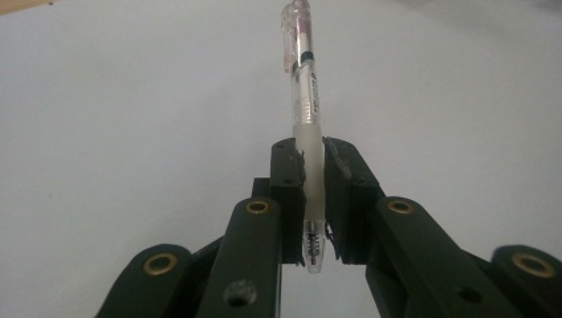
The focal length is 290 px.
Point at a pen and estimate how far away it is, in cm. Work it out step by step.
Pixel: (305, 143)
Endpoints: (294, 137), (322, 134)
Apparent size = √((322 − 294)² + (137 − 134)²) = 28 px
Actual size ≈ 1.0 cm
Depth = focal length × actual size ÷ apparent size = 290 × 1.0 ÷ 28 = 10.4 cm
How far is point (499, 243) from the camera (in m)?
0.16
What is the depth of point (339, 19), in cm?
31.3
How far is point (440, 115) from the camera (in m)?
0.23
